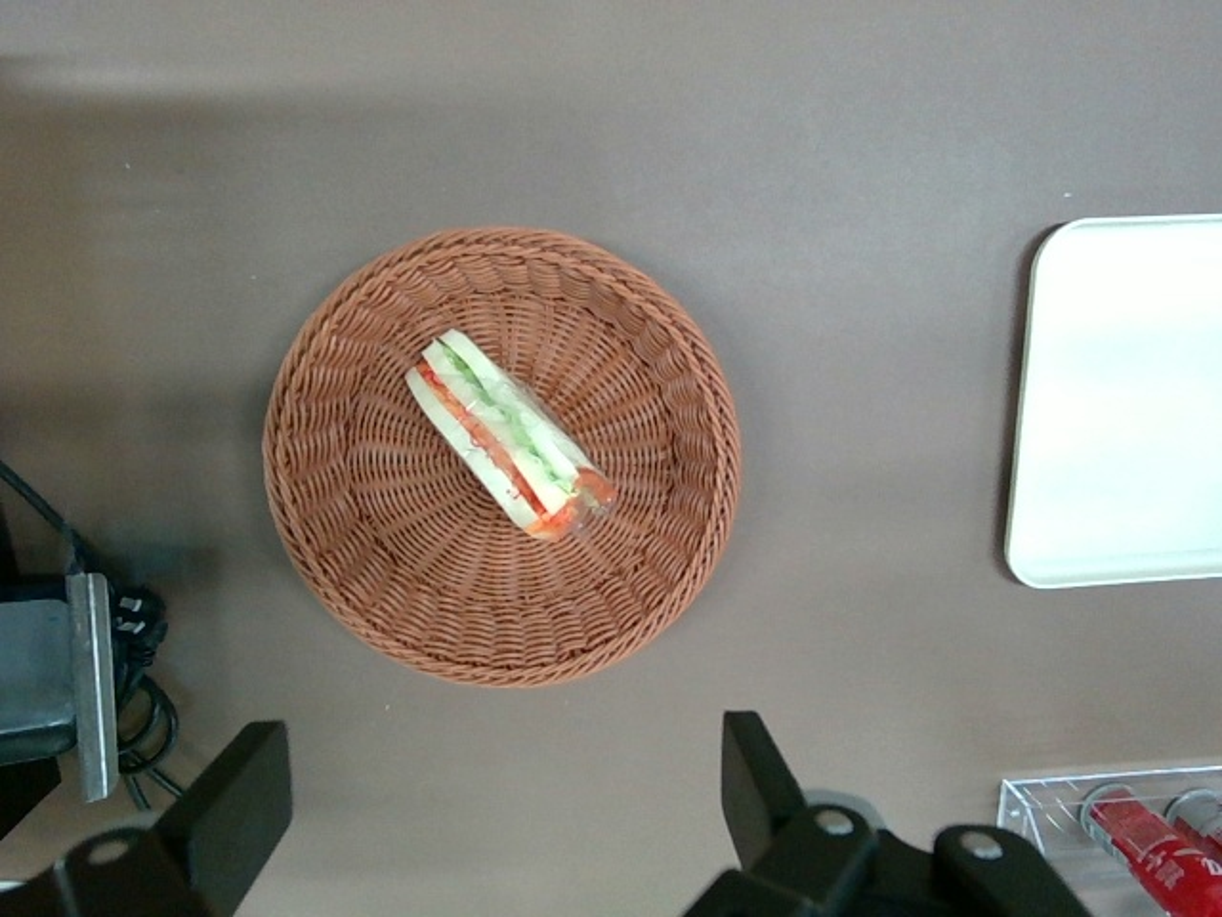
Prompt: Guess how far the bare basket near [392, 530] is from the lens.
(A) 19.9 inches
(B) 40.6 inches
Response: A

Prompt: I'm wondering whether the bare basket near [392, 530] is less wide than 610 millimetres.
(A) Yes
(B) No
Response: A

